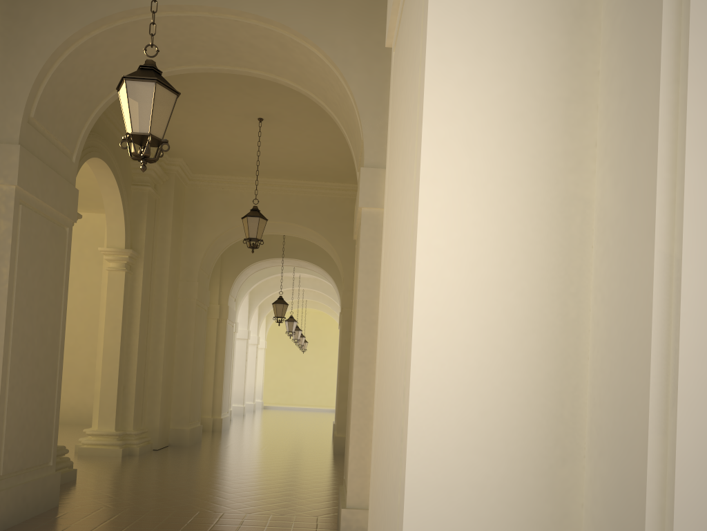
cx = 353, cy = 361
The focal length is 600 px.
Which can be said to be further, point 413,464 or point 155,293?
point 155,293

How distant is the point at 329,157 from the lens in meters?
13.1

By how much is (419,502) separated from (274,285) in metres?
27.2

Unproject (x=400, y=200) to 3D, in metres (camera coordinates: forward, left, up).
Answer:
(2.43, -0.19, 0.65)

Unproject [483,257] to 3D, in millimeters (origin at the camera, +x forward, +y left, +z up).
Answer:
(1863, -401, 322)

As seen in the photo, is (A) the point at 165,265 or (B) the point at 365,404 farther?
(A) the point at 165,265

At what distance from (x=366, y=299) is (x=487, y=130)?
4.50 metres

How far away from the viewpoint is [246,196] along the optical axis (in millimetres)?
14889

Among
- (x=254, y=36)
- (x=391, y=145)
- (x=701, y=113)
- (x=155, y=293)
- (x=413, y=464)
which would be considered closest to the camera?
(x=701, y=113)

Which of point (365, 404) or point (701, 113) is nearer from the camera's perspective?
point (701, 113)

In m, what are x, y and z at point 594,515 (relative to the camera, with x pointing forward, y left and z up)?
(1.77, -0.71, -0.45)

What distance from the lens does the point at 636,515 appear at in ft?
5.02

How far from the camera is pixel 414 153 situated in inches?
80.0

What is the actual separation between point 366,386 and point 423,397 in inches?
177

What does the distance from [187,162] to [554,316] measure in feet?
44.5

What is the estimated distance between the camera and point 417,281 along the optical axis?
185 centimetres

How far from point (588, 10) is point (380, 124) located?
15.7ft

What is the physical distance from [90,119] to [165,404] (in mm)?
7672

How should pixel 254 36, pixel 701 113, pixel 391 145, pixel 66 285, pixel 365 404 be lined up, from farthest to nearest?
1. pixel 66 285
2. pixel 254 36
3. pixel 365 404
4. pixel 391 145
5. pixel 701 113

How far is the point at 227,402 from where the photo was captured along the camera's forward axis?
20163 millimetres

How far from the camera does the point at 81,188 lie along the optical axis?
1665cm

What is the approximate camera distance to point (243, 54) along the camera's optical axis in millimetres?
7324

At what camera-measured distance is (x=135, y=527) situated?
6684 mm
